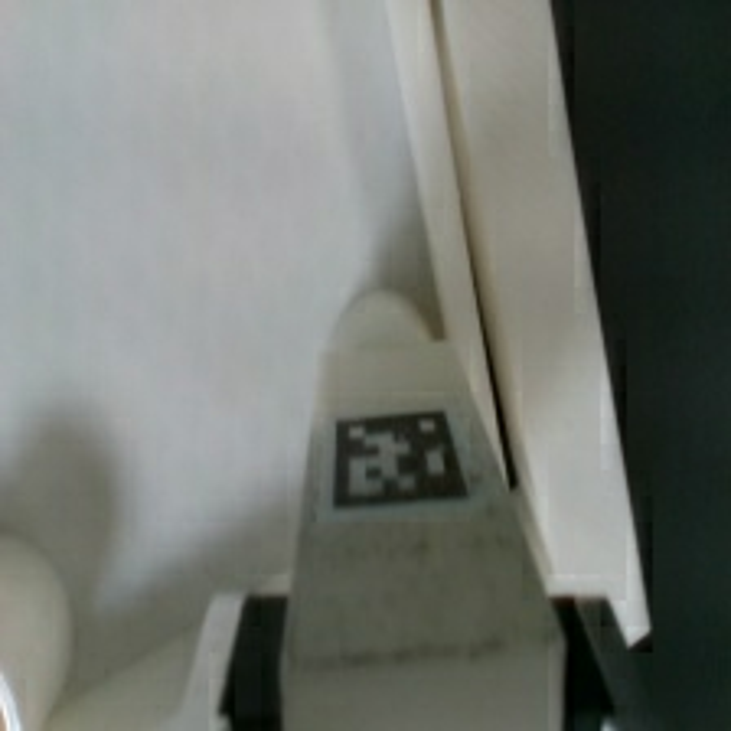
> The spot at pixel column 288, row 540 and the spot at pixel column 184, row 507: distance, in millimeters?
The distance is about 30 mm.
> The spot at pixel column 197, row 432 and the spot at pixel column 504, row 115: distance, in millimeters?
The distance is about 93 mm.
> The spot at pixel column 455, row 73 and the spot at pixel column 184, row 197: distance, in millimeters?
The distance is about 71 mm.
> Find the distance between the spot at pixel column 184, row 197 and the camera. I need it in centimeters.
Close to 13.2 cm.
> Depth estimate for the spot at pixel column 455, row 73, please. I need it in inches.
4.1 in or so.
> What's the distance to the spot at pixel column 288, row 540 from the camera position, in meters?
0.149 m from the camera.
